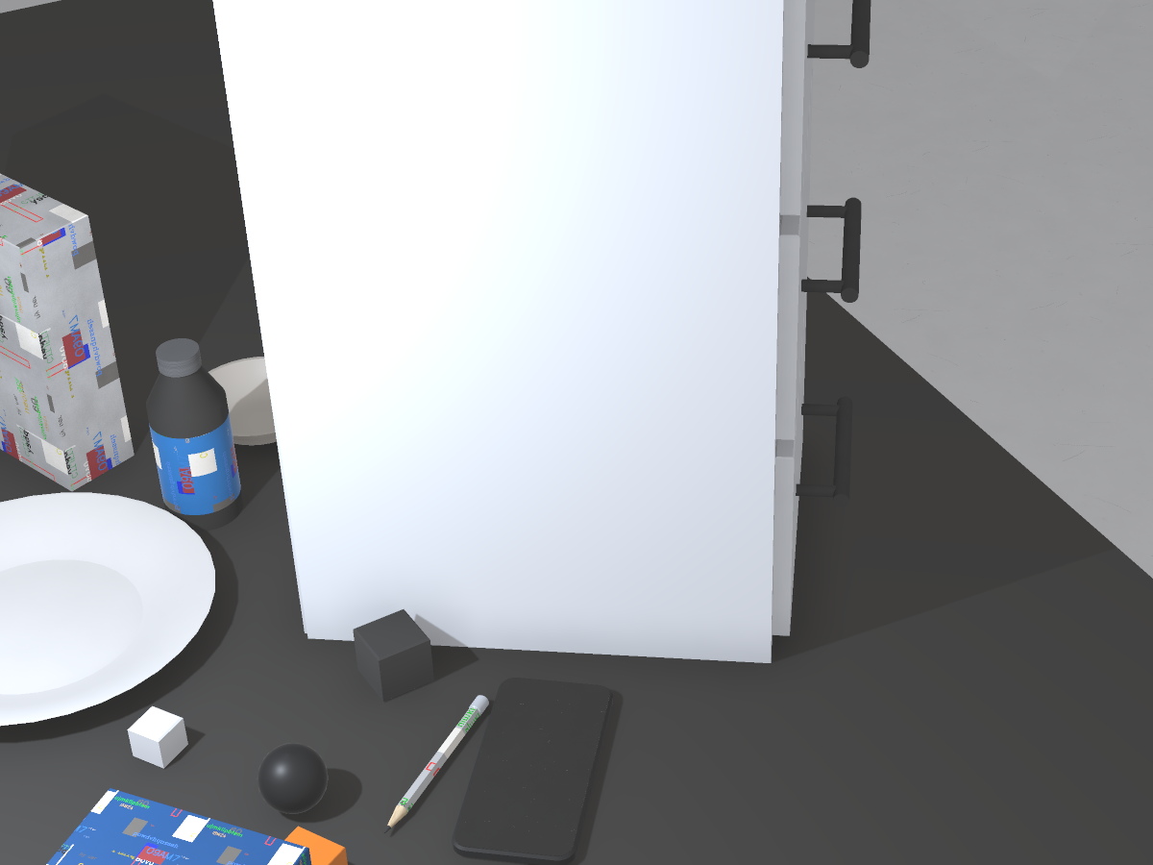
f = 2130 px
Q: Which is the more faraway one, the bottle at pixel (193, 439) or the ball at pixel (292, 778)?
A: It would be the bottle.
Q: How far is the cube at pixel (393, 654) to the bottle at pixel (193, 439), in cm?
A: Looks like 24 centimeters.
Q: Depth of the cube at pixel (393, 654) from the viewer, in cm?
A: Depth: 137 centimeters.
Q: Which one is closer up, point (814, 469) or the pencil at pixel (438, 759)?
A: Pretty sure it's the pencil at pixel (438, 759).
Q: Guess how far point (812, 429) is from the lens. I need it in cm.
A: About 162 centimeters from the camera.
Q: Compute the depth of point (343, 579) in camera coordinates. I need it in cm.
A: The camera is 141 centimeters from point (343, 579).
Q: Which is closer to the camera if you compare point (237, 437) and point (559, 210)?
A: Point (559, 210) is closest.
